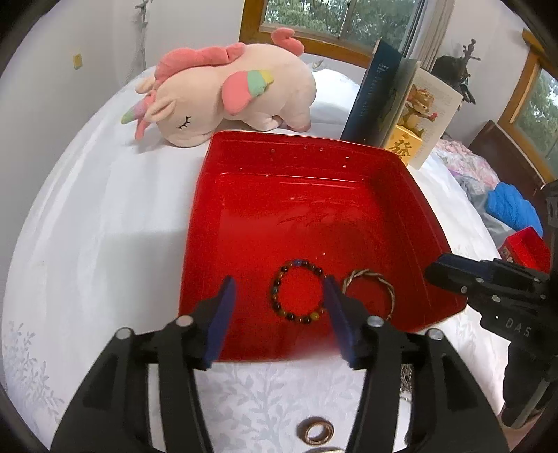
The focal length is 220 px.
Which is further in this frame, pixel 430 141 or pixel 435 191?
pixel 435 191

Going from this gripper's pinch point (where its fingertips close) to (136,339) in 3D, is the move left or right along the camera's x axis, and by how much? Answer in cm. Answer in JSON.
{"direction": "left", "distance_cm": 5.9}

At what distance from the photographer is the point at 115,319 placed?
0.490 feet

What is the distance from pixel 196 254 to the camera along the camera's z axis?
0.165 metres

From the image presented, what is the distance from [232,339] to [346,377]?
110 millimetres

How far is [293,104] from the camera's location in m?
0.307

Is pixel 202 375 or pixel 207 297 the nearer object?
pixel 202 375

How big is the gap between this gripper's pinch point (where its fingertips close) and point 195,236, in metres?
0.079

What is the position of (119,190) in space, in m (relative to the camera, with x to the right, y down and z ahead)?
(-0.226, -0.055, 0.235)

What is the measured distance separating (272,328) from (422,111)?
0.395m

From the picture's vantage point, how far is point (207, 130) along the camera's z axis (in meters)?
0.287

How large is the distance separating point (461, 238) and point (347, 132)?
0.281 meters

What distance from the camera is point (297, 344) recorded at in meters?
0.170

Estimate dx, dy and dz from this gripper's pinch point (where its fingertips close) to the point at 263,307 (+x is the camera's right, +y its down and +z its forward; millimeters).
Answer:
(-15, 36, 56)

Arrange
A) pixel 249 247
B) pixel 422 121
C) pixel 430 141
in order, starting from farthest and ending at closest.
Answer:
pixel 430 141
pixel 422 121
pixel 249 247

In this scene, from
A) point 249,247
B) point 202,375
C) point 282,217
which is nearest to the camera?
point 202,375

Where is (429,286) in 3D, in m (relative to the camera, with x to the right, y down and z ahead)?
(0.171, 0.065, 0.195)

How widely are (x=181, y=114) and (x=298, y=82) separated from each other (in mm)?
184

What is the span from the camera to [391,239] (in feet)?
0.842

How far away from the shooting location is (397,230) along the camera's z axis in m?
0.256

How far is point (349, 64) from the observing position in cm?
136.5

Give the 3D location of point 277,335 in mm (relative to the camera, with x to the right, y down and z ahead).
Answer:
(-2, 93, 173)

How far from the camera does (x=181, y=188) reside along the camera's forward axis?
251 mm

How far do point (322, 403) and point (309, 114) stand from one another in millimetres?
417

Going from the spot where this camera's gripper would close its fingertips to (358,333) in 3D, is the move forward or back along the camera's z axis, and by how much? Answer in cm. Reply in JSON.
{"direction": "back", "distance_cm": 5.6}

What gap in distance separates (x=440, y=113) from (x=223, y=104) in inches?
15.01
